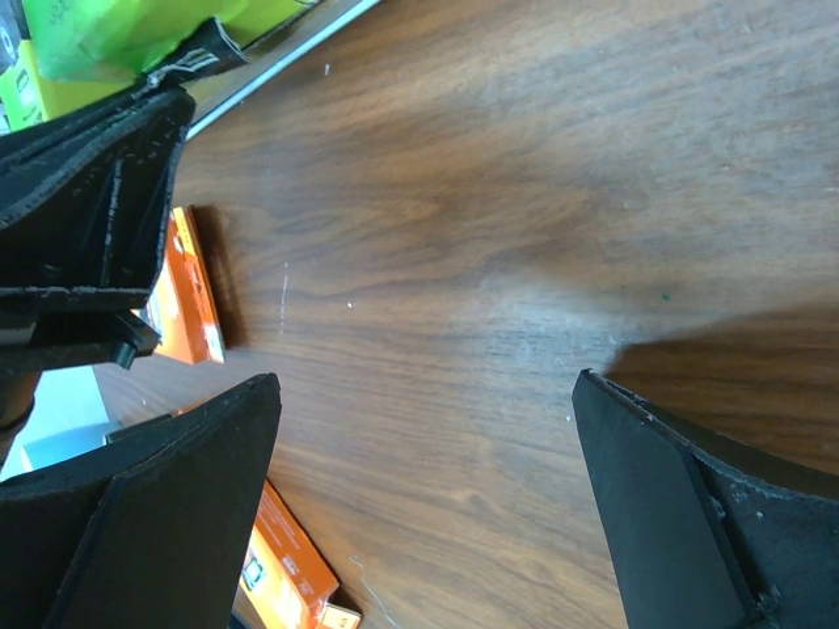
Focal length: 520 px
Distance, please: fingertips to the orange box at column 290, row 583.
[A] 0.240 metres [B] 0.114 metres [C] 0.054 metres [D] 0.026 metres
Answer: [A] 0.240 metres
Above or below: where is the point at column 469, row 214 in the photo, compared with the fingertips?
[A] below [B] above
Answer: [B] above
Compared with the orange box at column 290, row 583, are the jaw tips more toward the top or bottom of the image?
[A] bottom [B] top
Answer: [B] top
